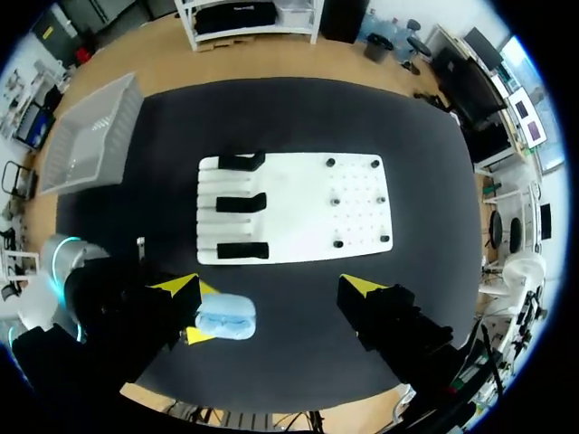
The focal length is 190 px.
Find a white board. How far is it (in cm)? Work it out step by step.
Location: (300, 223)
Edge pixels: (292, 154), (295, 261)
Size in pixels = √((295 − 292)² + (261 − 154)²) = 107 px
Physical size ≈ 15.7 cm
Depth = focal length × physical size / size in pixels = 190 × 15.7 / 107 = 27.9 cm
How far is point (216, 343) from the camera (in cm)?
23.7
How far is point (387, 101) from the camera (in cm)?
31.3
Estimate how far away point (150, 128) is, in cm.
28.9
